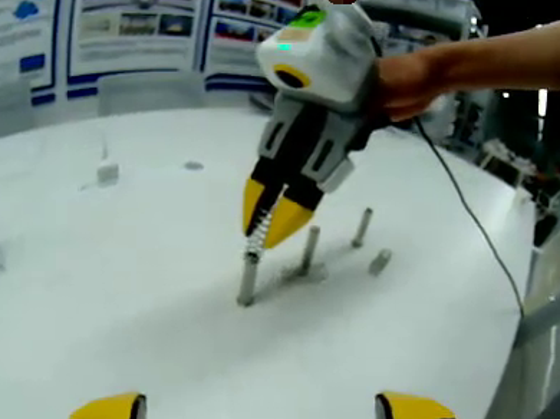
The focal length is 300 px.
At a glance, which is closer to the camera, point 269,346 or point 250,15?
point 269,346

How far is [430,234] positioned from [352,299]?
284 mm

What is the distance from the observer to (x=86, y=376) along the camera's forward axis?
6.85 inches

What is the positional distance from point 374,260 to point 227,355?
23.8 centimetres

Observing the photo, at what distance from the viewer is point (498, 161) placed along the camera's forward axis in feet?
14.450

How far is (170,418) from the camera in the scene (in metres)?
0.166

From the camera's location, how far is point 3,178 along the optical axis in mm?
420

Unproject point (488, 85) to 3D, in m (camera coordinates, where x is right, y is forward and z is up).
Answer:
(0.209, 0.235, 0.133)

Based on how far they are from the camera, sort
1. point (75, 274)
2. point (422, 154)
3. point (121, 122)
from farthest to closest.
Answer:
point (422, 154) → point (121, 122) → point (75, 274)

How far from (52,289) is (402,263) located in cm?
44.1

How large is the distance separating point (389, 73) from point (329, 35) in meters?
0.080

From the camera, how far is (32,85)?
1353 mm

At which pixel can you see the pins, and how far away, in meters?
[247, 281], 0.267 meters

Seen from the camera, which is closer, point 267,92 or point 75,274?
point 75,274

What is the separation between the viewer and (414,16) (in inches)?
83.80

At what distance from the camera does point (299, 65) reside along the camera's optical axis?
18.2cm

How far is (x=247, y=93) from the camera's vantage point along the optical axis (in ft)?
8.391

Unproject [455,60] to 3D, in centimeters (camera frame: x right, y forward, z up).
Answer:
(16.6, 23.0, 14.6)
